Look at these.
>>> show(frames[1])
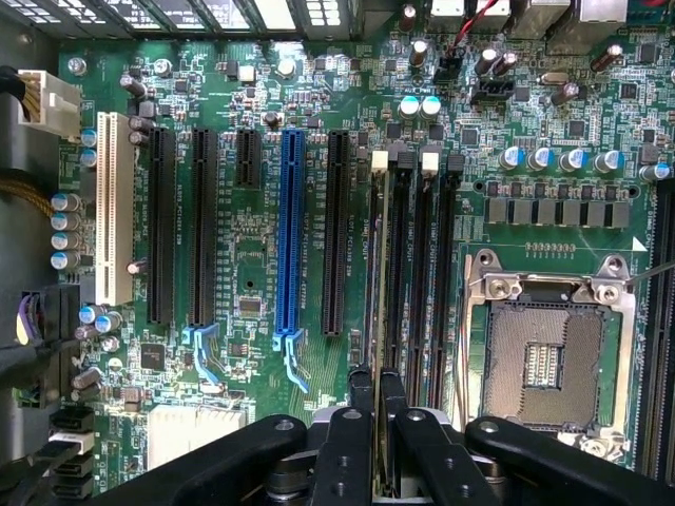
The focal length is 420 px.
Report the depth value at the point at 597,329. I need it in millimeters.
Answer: 182 mm.
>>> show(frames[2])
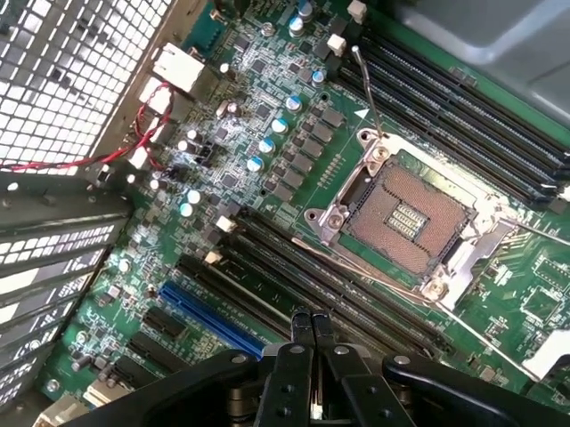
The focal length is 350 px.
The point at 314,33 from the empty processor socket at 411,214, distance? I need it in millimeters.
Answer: 120 mm.
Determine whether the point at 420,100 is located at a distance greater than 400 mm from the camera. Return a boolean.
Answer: False
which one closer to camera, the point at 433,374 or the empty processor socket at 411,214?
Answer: The point at 433,374.
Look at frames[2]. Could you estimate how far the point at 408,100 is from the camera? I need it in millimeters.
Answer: 195 mm.
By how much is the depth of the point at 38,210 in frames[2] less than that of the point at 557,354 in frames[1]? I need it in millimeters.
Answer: 31 mm.
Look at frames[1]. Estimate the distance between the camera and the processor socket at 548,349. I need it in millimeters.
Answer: 185 mm.
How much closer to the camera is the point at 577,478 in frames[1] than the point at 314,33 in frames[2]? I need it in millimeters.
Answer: 121 mm.
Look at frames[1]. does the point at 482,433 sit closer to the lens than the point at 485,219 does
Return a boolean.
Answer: True
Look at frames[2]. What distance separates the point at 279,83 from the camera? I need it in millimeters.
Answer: 207 mm.
